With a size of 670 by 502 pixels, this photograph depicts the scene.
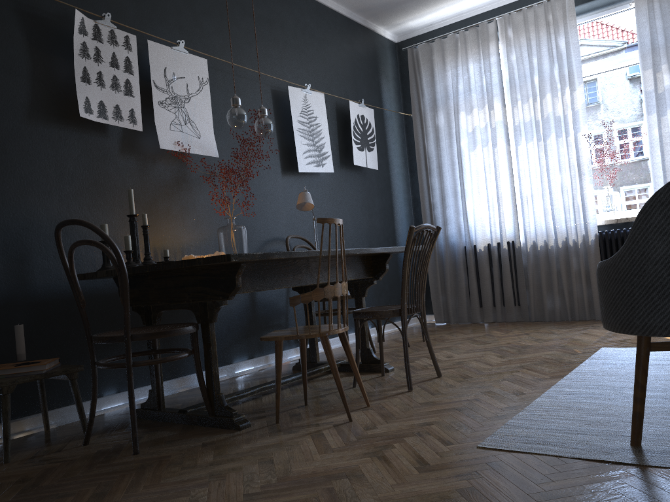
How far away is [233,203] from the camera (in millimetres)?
3625

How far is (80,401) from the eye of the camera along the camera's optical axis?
253 centimetres

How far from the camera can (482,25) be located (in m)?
5.33

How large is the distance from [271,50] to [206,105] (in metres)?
1.00

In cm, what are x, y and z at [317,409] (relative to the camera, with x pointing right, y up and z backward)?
(-8, -68, -265)

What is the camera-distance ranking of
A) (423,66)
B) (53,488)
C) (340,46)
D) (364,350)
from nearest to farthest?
(53,488) < (364,350) < (340,46) < (423,66)

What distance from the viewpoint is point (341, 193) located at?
502 cm

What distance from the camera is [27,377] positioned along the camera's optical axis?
7.74 ft

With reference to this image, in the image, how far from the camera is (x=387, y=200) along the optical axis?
565 centimetres

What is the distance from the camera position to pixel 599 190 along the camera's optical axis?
5200 millimetres

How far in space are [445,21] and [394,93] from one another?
84 centimetres

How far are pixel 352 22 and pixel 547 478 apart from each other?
4.78 metres

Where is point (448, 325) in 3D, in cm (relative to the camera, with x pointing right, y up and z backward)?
(109, -62, -558)

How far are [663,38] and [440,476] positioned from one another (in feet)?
14.2

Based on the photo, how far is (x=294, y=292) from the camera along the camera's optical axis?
4392mm

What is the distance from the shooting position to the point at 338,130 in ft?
16.6

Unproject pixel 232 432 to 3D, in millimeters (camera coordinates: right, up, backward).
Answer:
(-422, -710, -2390)

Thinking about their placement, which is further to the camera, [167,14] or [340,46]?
[340,46]

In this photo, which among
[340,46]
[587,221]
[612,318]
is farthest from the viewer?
[340,46]

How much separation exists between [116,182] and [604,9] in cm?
442

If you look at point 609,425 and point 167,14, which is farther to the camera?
point 167,14

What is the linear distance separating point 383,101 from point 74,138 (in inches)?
134

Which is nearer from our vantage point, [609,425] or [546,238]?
[609,425]
